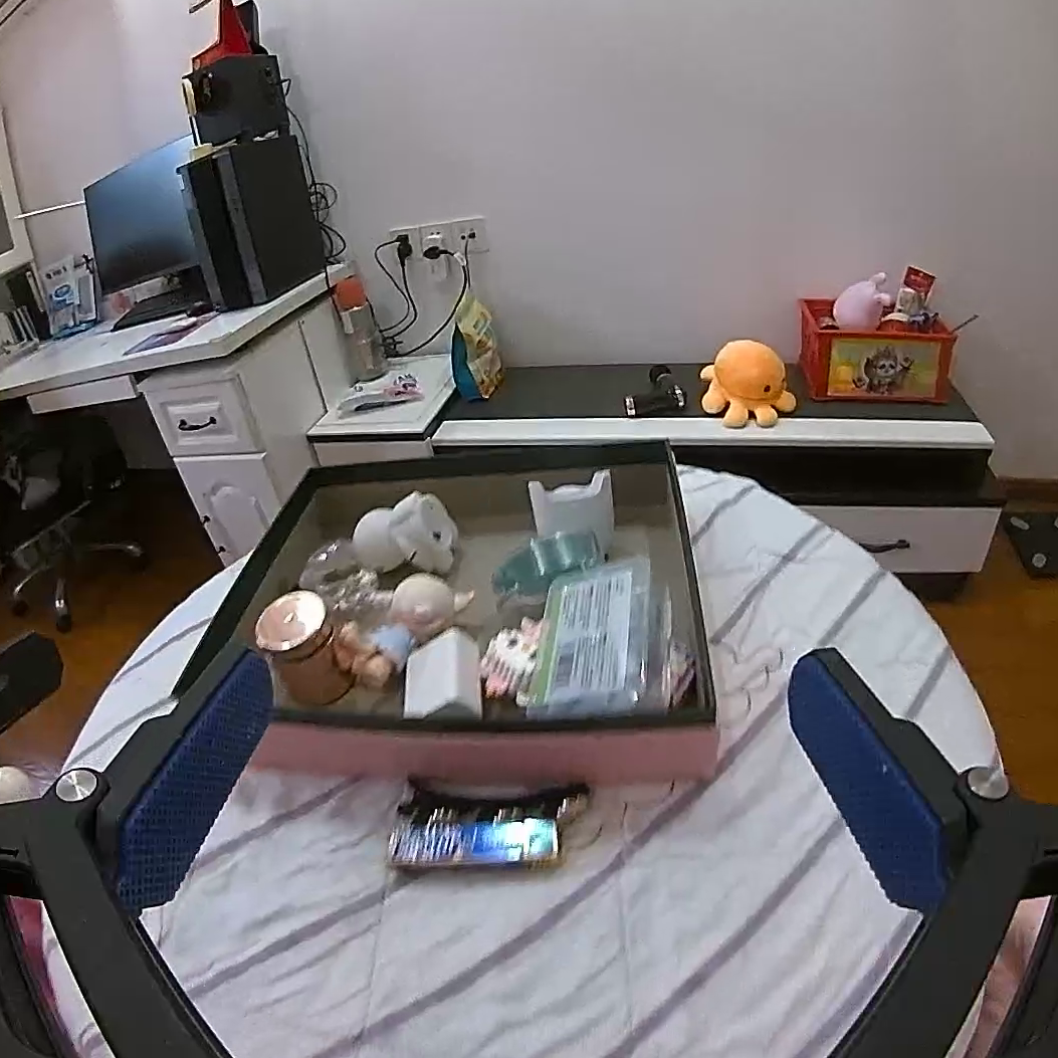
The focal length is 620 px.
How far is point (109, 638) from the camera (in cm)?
144.9
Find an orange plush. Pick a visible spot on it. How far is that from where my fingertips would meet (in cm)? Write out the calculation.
Where the fingertips would meet: at (531, 649), depth ≈ 12.9 cm
Orange plush: at (747, 382), depth ≈ 113.6 cm
Forward = object depth - fingertip depth = 113.6 - 12.9 = 100.7 cm
Right of the fingertips ≈ 42.5 cm
Down from the fingertips ≈ -22.2 cm
Straight-line distance = √(forward² + right² + down²) = √(100.7² + 42.5² + (-22.2)²) = 111.5 cm
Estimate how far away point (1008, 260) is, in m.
1.090
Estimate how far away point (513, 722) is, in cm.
25.3
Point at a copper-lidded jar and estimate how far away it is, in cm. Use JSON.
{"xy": [294, 626], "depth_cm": 32.3}
